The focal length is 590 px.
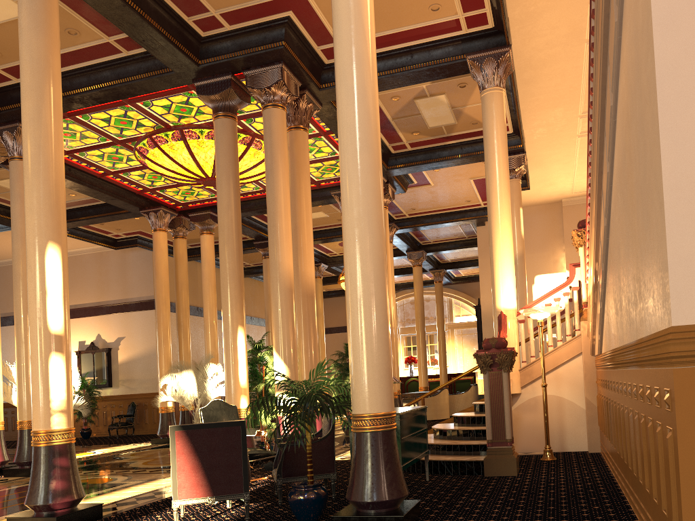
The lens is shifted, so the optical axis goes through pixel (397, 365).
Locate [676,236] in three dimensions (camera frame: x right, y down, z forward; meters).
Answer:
(1.36, -0.62, 2.85)

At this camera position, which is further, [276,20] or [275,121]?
[275,121]

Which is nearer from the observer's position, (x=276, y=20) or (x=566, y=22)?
(x=276, y=20)

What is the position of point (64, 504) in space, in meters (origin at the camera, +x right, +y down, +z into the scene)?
(-3.05, 1.30, 5.51)

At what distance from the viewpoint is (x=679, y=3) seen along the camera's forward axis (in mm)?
2866

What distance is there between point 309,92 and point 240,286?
333 centimetres

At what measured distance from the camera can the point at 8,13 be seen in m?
7.57

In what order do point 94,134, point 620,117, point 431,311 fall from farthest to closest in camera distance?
point 431,311
point 94,134
point 620,117

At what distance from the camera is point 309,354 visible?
30.9ft

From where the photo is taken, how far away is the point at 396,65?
906cm

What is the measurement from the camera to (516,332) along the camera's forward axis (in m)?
8.63

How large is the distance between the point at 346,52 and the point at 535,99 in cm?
749

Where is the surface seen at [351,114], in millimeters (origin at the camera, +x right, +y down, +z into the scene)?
(-365, -2010, 4730)

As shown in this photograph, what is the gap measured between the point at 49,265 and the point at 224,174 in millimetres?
3907

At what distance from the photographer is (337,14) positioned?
4.80 m

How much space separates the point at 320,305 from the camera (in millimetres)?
22609

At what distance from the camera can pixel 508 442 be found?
6805mm

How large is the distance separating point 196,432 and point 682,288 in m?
3.93

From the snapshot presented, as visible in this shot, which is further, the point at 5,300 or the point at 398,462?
the point at 5,300

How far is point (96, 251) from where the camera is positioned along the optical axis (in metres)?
19.6

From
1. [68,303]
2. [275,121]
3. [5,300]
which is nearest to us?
[68,303]

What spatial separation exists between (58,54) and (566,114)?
930 centimetres

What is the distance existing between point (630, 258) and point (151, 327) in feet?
57.8
